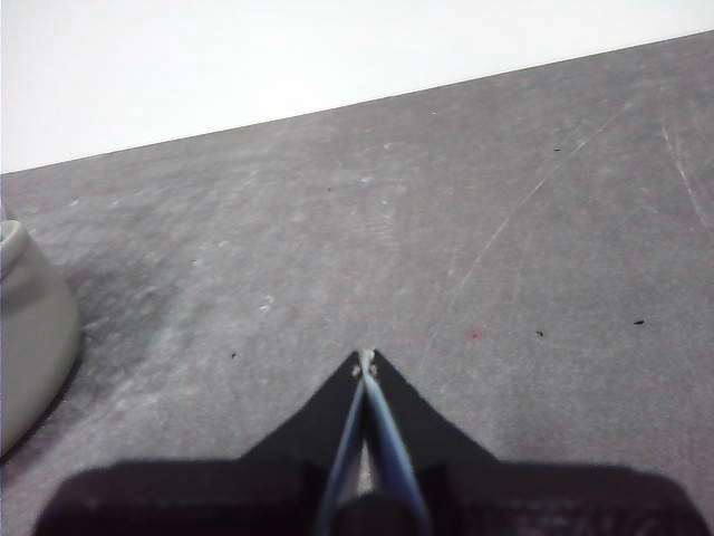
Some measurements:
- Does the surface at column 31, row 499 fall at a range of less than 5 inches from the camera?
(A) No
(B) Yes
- A
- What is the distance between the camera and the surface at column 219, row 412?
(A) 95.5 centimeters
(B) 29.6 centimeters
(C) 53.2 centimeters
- B
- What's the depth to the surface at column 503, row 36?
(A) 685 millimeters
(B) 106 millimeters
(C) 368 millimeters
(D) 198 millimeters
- A
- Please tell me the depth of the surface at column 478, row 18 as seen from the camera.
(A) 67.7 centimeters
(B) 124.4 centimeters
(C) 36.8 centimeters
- A
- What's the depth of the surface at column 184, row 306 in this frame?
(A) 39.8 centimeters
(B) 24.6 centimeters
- A
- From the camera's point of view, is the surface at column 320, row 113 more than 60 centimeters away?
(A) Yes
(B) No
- A
